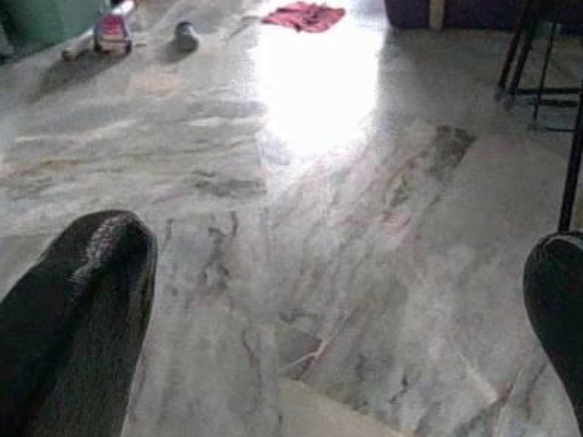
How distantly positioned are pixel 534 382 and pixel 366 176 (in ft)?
1.929

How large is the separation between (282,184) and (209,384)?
0.525m

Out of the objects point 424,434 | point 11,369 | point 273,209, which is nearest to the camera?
point 11,369

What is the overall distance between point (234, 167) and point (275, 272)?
1.178ft

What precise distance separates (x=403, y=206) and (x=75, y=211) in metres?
0.705

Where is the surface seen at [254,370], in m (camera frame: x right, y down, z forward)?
(-0.059, 0.245, 0.988)

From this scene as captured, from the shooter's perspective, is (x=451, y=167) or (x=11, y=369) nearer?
(x=11, y=369)

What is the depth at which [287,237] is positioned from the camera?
4.019 feet

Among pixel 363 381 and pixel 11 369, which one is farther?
pixel 363 381

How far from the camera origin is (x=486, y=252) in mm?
1163

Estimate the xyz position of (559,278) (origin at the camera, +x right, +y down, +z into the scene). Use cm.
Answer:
(4.1, 0.9, 9.1)

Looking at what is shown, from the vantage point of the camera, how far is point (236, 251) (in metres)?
1.202

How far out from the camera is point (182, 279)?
3.784 ft

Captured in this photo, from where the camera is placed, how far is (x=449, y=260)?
1.152 m

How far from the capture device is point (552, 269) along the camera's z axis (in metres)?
0.093

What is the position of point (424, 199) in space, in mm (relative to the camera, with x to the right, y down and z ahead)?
(285, -42, 1296)

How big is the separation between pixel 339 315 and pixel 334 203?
310mm

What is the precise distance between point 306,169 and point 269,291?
0.382 meters

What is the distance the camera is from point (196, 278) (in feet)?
3.788

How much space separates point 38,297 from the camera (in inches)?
2.86

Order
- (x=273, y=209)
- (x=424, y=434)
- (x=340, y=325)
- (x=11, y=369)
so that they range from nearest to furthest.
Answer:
1. (x=11, y=369)
2. (x=424, y=434)
3. (x=340, y=325)
4. (x=273, y=209)

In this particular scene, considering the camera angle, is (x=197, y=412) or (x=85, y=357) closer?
(x=85, y=357)

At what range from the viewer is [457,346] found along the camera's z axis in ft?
3.280
